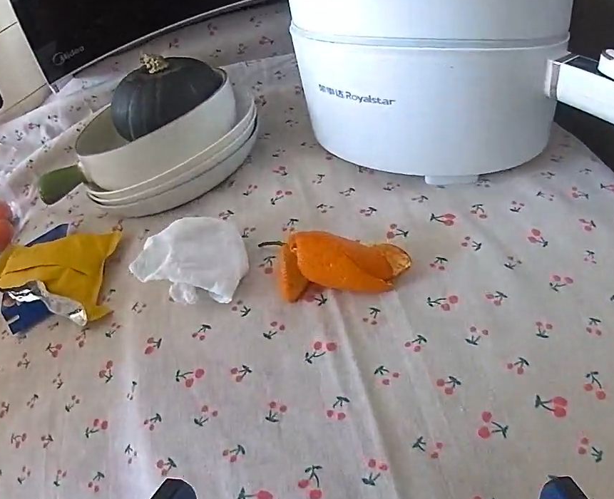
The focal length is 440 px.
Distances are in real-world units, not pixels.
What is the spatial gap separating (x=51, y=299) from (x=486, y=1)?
354mm

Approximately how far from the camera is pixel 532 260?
0.255m

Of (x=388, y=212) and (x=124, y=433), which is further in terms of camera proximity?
(x=388, y=212)

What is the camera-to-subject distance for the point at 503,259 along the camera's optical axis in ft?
0.847

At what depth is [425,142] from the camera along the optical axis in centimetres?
29.9

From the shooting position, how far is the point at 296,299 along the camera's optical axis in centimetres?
26.7

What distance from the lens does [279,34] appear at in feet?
1.595

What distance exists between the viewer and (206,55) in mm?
480

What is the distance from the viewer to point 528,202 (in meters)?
0.294

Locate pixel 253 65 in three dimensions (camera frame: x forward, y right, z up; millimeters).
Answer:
(504, -70, 227)

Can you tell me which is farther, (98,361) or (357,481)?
(98,361)

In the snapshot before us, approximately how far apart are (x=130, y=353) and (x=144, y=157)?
0.153 metres

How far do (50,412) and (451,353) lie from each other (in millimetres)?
267

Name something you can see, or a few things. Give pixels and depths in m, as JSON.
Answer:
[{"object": "orange peel", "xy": [342, 266], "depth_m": 0.245}, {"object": "crumpled tissue", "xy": [192, 266], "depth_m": 0.266}, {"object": "yellow wrapper", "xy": [63, 271], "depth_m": 0.316}, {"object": "white pot", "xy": [431, 74], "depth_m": 0.261}, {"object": "table", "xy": [438, 402], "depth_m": 0.197}, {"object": "cherry-print cloth", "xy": [367, 402], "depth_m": 0.205}]

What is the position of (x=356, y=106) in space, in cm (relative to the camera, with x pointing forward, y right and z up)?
(30.3, 3.2, 10.4)

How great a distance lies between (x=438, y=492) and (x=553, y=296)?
139 mm

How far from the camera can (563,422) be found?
17.3 cm

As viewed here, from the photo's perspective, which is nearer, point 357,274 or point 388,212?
point 357,274
